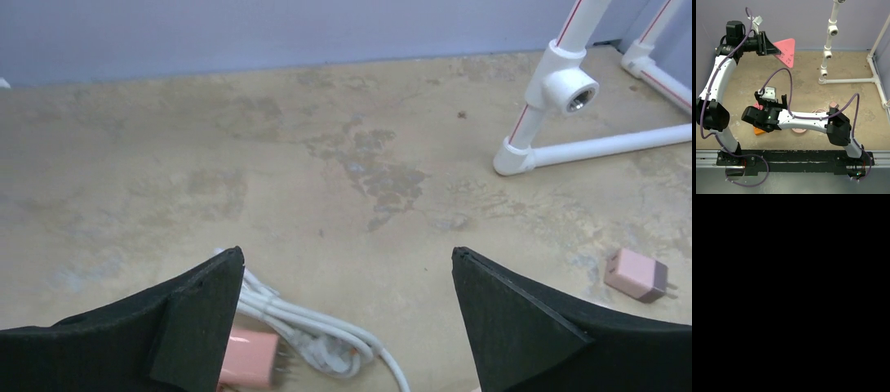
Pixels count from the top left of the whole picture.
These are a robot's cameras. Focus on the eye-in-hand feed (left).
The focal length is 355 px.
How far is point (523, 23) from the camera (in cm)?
66.2
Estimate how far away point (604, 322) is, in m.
0.070
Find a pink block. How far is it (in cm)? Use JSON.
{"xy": [248, 359], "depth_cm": 29.0}
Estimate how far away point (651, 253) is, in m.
0.403
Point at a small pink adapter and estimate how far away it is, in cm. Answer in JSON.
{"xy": [637, 273], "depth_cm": 35.7}
